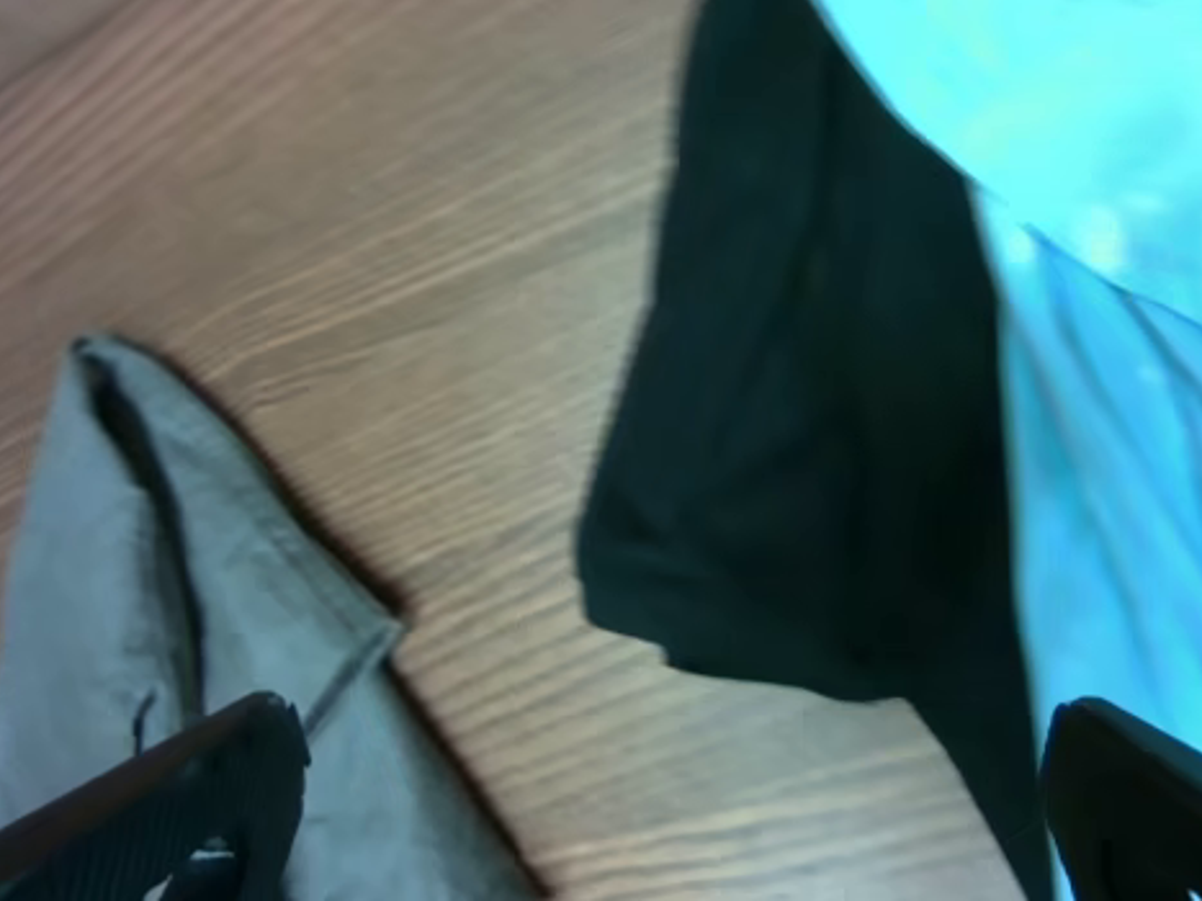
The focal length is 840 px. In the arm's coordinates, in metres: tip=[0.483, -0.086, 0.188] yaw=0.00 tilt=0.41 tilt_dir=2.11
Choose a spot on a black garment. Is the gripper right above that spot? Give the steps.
Black garment: pixel (791, 544)
Going straight down, the gripper lands at: (796, 501)
Offset right in the picture ≈ -0.001 m
Offset up in the picture ≈ -0.014 m
Picture right, in the arm's axes = (cos(yaw), sin(yaw)) = (cos(0.00), sin(0.00)) = (1.000, 0.000)
Picture up, in the arm's axes = (-sin(yaw), cos(yaw)) = (0.000, 1.000)
Move = offset right × picture right + offset up × picture up = -0.001 × (1.000, 0.000) + (-0.014) × (0.000, 1.000) = (-0.001, -0.014) m
Target = tip + move = (0.483, -0.086) + (-0.001, -0.014) = (0.482, -0.100) m
Length of the move = √((-0.001)² + (-0.014)²) = 0.014 m
Lined up (within 0.02 m)? 0.014 < 0.02, so yes
